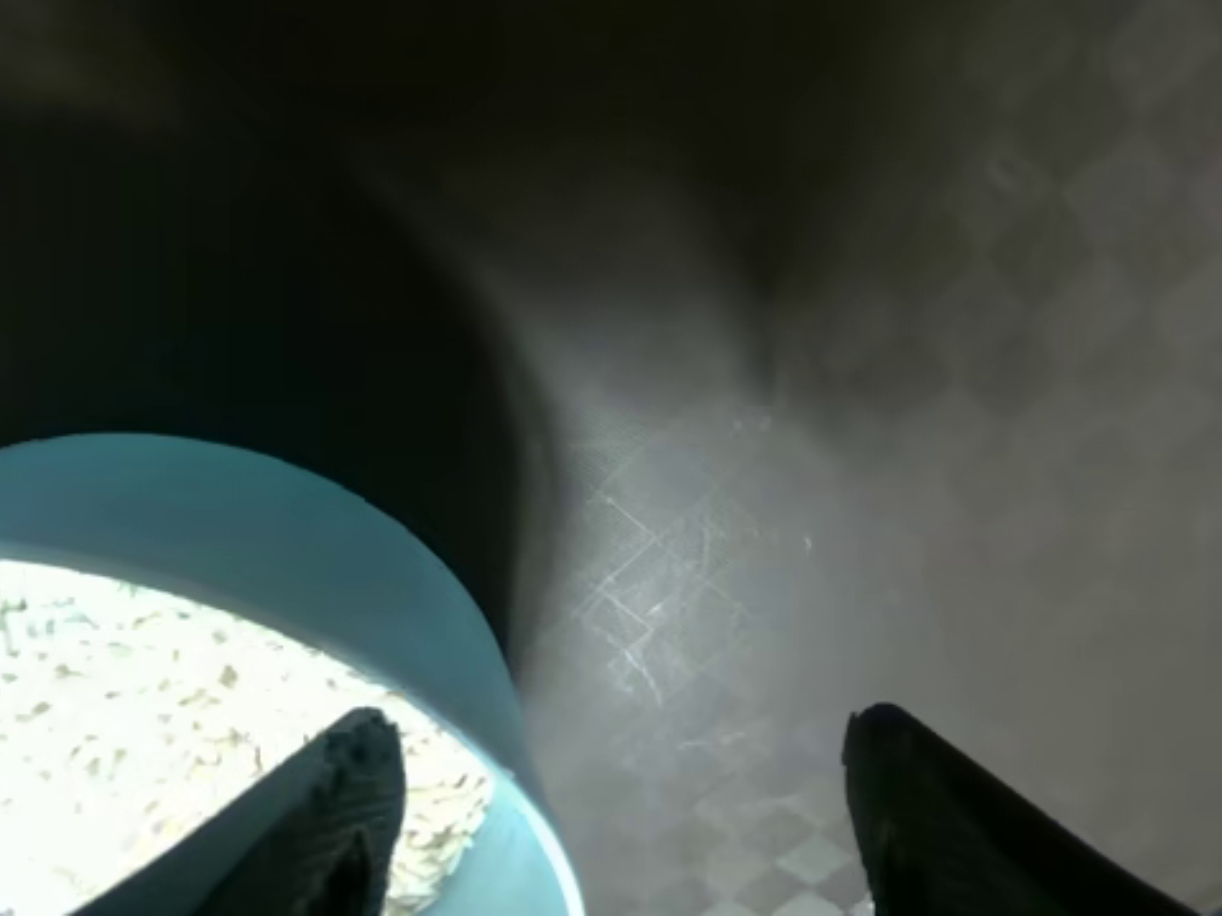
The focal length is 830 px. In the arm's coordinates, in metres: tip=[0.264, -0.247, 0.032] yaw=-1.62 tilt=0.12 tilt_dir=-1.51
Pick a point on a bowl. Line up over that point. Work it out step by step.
Bowl: at (345, 585)
Going straight down, the gripper lands at: (582, 568)
Offset right in the picture ≈ -0.029 m
Offset up in the picture ≈ 0.018 m (as if seen from straight overhead; perspective puts the point's pixel below the landing spot)
Picture right, in the arm's axes = (cos(yaw), sin(yaw)) = (cos(-1.62), sin(-1.62)) = (-0.049, -0.999)
Picture up, in the arm's axes = (-sin(yaw), cos(yaw)) = (0.999, -0.049)
Move = offset right × picture right + offset up × picture up = -0.029 × (-0.049, -0.999) + 0.018 × (0.999, -0.049) = (0.019, 0.028) m
New position = tip + move = (0.264, -0.247) + (0.019, 0.028) = (0.283, -0.219) m
Distance to move = √(0.019² + 0.028²) = 0.034 m
Lined up to begin with (within 0.02 m)? 0.034 ≥ 0.02, so no
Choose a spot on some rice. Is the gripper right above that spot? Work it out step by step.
Rice: at (24, 713)
Going straight down, the gripper lands at: (582, 568)
Offset right in the picture ≈ -0.081 m
Offset up in the picture ≈ -0.012 m
Picture right, in the arm's axes = (cos(yaw), sin(yaw)) = (cos(-1.62), sin(-1.62)) = (-0.049, -0.999)
Picture up, in the arm's axes = (-sin(yaw), cos(yaw)) = (0.999, -0.049)
Move = offset right × picture right + offset up × picture up = -0.081 × (-0.049, -0.999) + (-0.012) × (0.999, -0.049) = (-0.008, 0.082) m
New position = tip + move = (0.264, -0.247) + (-0.008, 0.082) = (0.256, -0.165) m
Distance to move = √((-0.008)² + 0.082²) = 0.082 m
Lined up (within 0.02 m)? 0.082 ≥ 0.02, so no
